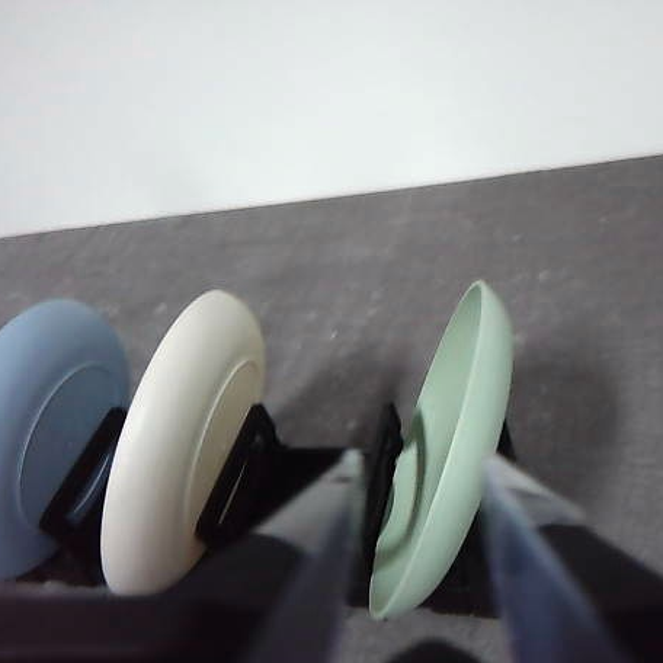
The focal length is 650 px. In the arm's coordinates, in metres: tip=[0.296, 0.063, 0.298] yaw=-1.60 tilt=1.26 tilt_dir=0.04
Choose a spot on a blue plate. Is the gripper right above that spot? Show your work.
Blue plate: at (41, 386)
Where the gripper would land: below the image
Gap right in the image ≈ -0.275 m
Gap up in the image ≈ 0.221 m
Image right, in the arm's axes = (cos(yaw), sin(yaw)) = (cos(-1.60), sin(-1.60)) = (-0.029, -1.000)
Image up, in the arm's axes = (-sin(yaw), cos(yaw)) = (1.000, -0.029)
Move = gap right · image right + gap up · image up = -0.275 · (-0.029, -1.000) + 0.221 · (1.000, -0.029) = (0.229, 0.269) m
New position = tip + move = (0.296, 0.063) + (0.229, 0.269) = (0.525, 0.332) m
Distance to move = √(0.229² + 0.269²) = 0.353 m
Lined up (within 0.02 m)? 0.353 ≥ 0.02, so no
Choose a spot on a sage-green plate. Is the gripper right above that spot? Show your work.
Sage-green plate: at (480, 367)
Where the gripper would land: below the image
Gap right in the image ≈ 0.008 m
Gap up in the image ≈ 0.141 m
Image right, in the arm's axes = (cos(yaw), sin(yaw)) = (cos(-1.60), sin(-1.60)) = (-0.029, -1.000)
Image up, in the arm's axes = (-sin(yaw), cos(yaw)) = (1.000, -0.029)
Move = gap right · image right + gap up · image up = 0.008 · (-0.029, -1.000) + 0.141 · (1.000, -0.029) = (0.141, -0.012) m
New position = tip + move = (0.296, 0.063) + (0.141, -0.012) = (0.437, 0.051) m
Distance to move = √(0.141² + (-0.012)²) = 0.142 m
Lined up (within 0.02 m)? 0.142 ≥ 0.02, so no
